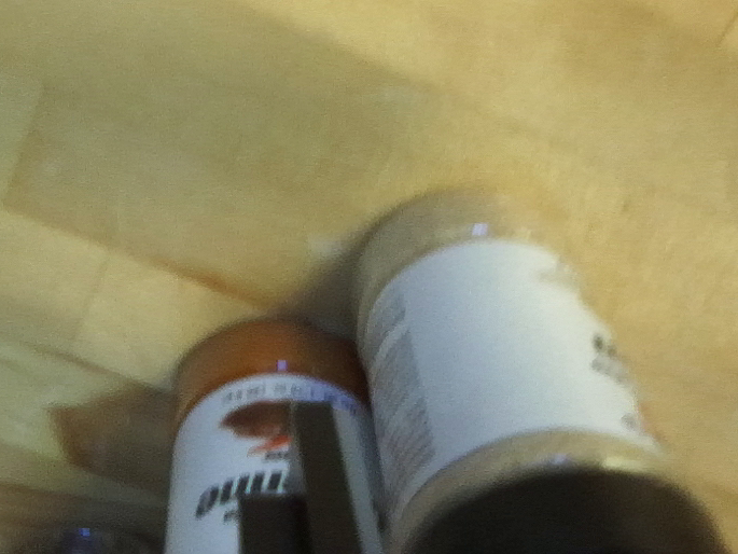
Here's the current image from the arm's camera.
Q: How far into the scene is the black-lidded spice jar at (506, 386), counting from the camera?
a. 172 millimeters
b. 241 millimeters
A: a.
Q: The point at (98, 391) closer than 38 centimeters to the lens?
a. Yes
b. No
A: a.
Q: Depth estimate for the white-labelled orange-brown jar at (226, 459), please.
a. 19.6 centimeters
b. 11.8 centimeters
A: a.
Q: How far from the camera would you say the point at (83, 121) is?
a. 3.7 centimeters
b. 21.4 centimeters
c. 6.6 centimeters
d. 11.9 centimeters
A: b.
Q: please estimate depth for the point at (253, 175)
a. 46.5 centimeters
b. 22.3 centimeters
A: b.
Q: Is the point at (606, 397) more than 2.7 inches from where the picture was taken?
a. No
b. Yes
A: b.
